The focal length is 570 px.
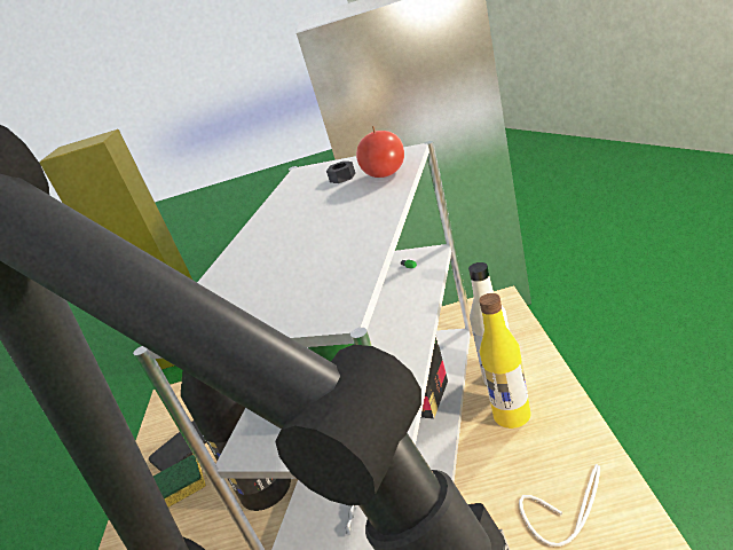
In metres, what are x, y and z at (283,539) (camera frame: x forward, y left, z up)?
(0.828, 0.120, -0.383)

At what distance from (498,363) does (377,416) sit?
0.537 metres

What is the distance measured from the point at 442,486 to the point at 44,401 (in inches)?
12.73

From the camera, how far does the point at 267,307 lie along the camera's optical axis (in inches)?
24.34

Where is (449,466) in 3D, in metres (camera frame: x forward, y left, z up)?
(0.858, -0.125, -0.289)

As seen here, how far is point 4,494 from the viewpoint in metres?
2.386

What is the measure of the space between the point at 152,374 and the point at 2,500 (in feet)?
7.558

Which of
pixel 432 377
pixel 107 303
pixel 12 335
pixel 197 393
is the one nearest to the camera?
pixel 107 303

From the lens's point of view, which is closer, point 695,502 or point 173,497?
point 173,497

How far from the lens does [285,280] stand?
2.171 ft

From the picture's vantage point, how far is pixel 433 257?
39.90 inches

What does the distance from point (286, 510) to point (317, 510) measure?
0.051m

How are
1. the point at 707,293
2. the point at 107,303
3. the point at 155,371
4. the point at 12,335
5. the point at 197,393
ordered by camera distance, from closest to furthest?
the point at 107,303 → the point at 12,335 → the point at 155,371 → the point at 197,393 → the point at 707,293

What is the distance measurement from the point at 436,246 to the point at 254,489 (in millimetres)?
513

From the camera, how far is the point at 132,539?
22.60 inches

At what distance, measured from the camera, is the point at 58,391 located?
1.488ft

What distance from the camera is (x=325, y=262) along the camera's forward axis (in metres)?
0.672

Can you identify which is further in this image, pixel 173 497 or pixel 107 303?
pixel 173 497

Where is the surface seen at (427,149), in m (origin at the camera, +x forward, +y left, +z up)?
(0.935, -0.100, 0.206)

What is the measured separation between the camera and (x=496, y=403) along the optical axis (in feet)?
2.927

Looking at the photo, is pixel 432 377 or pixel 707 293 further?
pixel 707 293

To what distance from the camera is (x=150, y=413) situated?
1.198 metres

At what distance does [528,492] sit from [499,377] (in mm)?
163
